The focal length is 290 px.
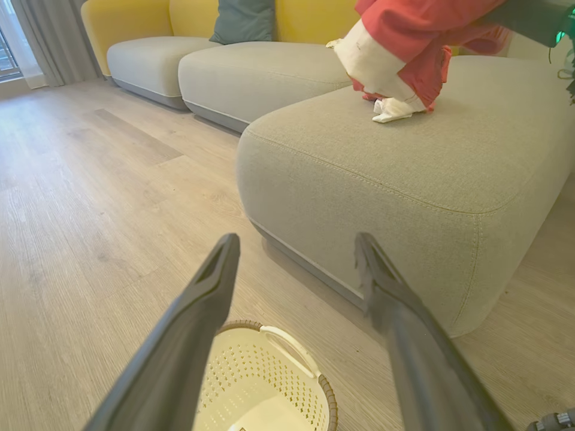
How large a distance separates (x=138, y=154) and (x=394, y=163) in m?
1.293

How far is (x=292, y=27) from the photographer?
5.010ft

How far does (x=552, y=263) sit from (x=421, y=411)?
35.33 inches

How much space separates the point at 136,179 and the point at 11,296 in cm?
56.5

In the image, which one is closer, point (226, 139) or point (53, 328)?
point (53, 328)

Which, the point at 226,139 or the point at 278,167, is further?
the point at 226,139

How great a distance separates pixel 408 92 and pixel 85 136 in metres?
1.763

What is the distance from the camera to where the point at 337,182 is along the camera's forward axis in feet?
1.492

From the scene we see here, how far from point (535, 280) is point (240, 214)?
80.7cm

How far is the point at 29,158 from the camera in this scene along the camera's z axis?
144.7 cm

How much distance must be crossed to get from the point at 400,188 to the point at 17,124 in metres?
2.533

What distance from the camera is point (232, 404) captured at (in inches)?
19.34

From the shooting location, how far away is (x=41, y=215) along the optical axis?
1.032 m

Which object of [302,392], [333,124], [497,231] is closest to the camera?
[497,231]

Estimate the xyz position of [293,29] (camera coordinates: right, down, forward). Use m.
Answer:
(0.028, -0.996, 1.527)

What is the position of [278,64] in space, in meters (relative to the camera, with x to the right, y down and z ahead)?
(-0.035, -0.578, 1.102)

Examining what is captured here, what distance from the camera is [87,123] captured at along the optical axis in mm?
1832

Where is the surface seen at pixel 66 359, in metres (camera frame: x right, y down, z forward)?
(-0.442, 0.289, 0.603)

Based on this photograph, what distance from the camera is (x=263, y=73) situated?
1.113 m

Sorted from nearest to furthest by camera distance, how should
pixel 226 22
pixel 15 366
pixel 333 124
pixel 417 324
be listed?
pixel 417 324, pixel 333 124, pixel 15 366, pixel 226 22

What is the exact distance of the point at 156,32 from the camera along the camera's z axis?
2.462m

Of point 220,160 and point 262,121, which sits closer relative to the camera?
point 262,121

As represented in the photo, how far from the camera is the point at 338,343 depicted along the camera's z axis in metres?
0.577
